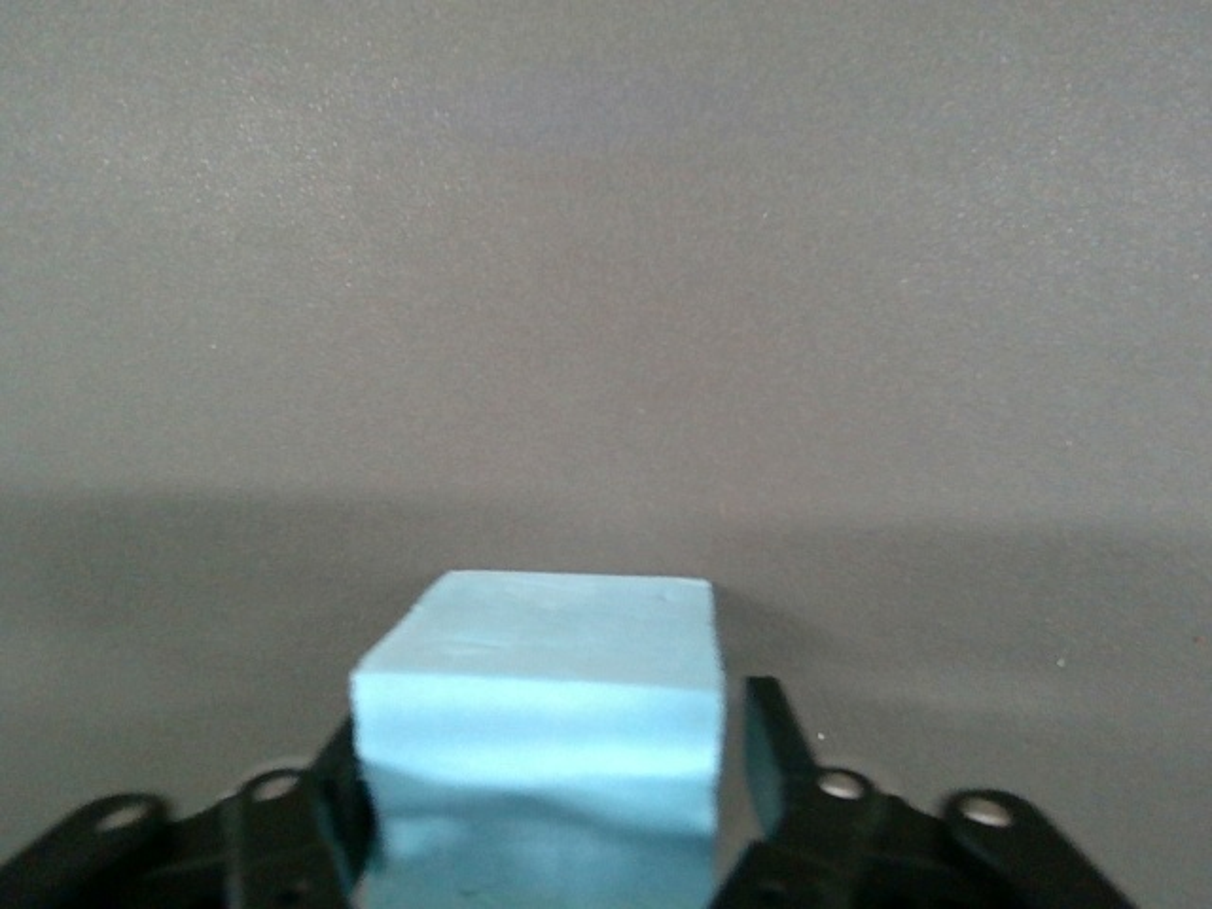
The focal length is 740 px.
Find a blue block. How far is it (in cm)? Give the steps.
Pixel: (540, 711)
Edges: (356, 740), (722, 740)
Size in the image = 722 - 356 = 366 px
Real size ≈ 5.7 cm
Distance = focal length × real size / size in the image = 740 × 5.7 / 366 = 11.5 cm
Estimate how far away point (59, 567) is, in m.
0.181
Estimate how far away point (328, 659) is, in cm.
18.1
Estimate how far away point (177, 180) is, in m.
0.168
